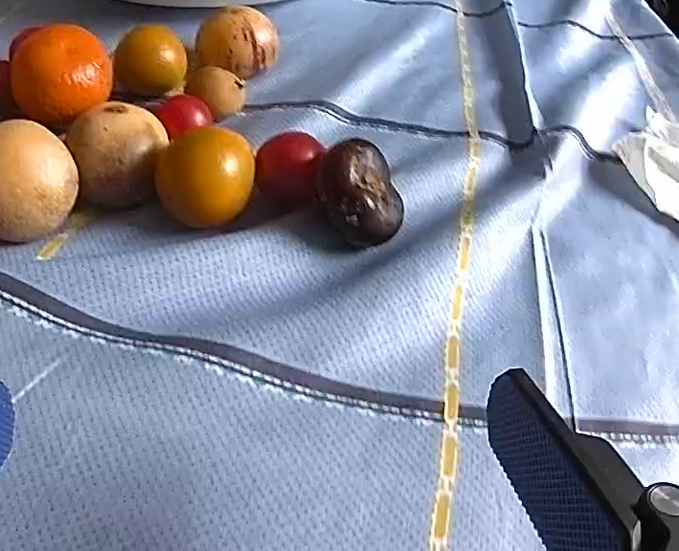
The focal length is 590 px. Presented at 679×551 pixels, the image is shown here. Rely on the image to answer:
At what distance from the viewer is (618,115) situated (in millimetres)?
318

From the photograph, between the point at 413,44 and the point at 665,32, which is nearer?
the point at 413,44

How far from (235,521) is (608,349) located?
0.15 meters

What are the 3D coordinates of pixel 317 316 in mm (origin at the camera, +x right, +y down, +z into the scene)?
(-7, 13, 194)

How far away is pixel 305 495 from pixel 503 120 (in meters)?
0.23

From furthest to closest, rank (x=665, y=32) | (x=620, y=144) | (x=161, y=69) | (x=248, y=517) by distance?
1. (x=665, y=32)
2. (x=620, y=144)
3. (x=161, y=69)
4. (x=248, y=517)

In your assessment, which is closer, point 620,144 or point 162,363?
point 162,363

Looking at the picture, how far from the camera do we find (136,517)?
0.13m

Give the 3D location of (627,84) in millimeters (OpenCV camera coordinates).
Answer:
(195, -119, 344)

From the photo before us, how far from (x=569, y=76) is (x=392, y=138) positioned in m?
0.15

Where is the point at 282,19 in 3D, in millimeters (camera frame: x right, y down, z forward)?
(-34, -165, 356)

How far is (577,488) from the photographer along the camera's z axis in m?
0.08

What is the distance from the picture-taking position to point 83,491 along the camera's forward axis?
13.2 centimetres

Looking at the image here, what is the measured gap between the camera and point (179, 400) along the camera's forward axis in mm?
160

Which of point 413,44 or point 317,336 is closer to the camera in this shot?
point 317,336

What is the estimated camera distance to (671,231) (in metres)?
0.26

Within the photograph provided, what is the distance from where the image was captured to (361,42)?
0.34 metres

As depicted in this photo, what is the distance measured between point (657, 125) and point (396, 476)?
275mm

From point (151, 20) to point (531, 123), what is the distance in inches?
9.45

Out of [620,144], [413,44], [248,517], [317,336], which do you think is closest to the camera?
[248,517]

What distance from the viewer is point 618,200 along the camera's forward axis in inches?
10.67

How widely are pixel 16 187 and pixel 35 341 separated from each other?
58 mm

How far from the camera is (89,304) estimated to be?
0.18m
